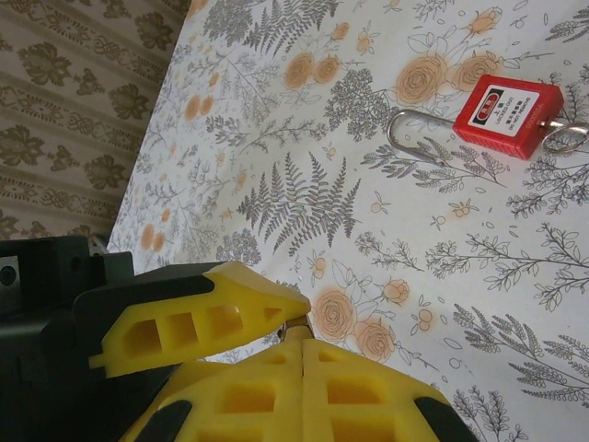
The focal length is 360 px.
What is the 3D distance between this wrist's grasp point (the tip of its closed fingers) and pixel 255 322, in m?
0.026

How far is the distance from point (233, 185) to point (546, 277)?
31.2 centimetres

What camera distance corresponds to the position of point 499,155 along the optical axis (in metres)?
0.225

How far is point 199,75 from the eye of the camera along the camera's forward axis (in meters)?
0.537

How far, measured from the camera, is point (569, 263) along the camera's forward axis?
0.620 feet

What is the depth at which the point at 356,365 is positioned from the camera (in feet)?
0.248

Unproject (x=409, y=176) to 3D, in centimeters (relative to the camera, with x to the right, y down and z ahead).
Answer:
(8.3, -3.3, 26.4)

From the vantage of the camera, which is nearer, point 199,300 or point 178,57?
point 199,300

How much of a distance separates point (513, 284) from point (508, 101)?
0.106m

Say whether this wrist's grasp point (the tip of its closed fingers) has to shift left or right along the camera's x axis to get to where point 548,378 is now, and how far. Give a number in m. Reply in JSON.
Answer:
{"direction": "right", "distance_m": 0.129}

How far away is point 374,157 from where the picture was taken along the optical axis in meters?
0.289

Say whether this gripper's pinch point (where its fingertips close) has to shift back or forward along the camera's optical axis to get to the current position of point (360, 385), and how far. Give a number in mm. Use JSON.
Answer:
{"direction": "back", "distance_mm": 23}

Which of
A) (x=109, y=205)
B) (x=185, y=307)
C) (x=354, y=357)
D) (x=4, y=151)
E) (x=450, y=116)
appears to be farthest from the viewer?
(x=109, y=205)

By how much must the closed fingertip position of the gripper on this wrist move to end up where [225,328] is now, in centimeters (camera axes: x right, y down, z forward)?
(-2.4, -0.1, 2.1)

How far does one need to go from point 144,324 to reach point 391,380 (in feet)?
0.250

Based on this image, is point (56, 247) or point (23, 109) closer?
point (56, 247)

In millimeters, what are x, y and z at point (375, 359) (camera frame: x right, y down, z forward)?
(55, 97, 252)

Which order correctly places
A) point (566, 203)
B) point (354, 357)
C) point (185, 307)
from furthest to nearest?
point (566, 203) > point (185, 307) > point (354, 357)

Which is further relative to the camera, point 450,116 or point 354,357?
point 450,116

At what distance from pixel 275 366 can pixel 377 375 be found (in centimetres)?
2.1

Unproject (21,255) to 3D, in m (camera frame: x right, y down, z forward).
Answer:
(-0.089, 0.011, 0.115)

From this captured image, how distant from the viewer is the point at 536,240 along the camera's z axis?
20.1 centimetres

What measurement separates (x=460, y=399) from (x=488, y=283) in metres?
0.070

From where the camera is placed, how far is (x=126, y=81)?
0.664m

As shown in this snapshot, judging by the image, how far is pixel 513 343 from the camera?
0.198m

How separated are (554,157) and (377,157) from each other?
11.8 cm

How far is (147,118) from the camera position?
70.6 centimetres
